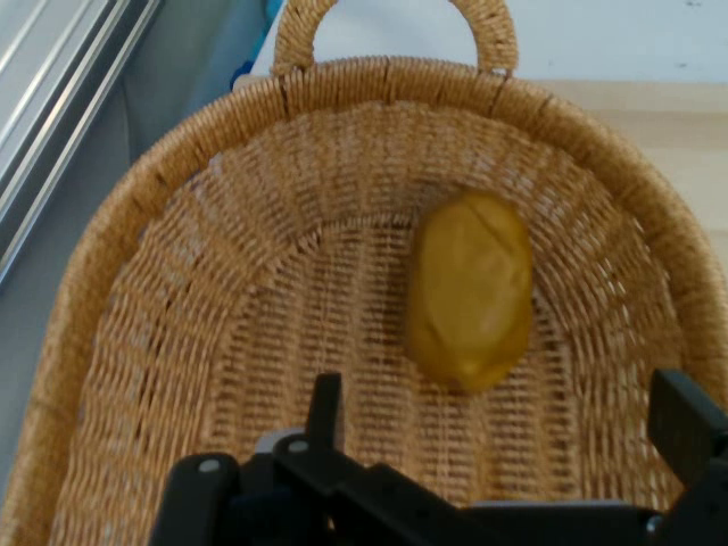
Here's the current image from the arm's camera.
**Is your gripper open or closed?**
Your gripper is open, with its fingers spread wide apart.

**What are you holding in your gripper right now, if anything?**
Nothing

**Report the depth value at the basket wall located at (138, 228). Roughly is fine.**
304 mm

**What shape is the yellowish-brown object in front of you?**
A rounded, lumpy oblong

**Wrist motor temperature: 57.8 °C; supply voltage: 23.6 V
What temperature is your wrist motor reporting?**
Your wrist motor is reporting 57.8 °C.

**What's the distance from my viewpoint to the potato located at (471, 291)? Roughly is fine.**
276 mm

